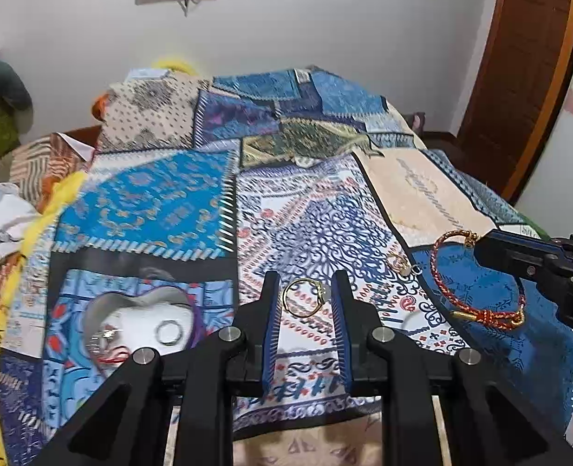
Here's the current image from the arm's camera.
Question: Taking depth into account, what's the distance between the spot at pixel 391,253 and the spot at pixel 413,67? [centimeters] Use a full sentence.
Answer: The Euclidean distance from the spot at pixel 391,253 to the spot at pixel 413,67 measures 183.0 cm.

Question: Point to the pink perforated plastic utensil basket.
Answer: I don't see a pink perforated plastic utensil basket.

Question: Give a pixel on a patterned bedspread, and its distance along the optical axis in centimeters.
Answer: 158,206, 31.7 cm

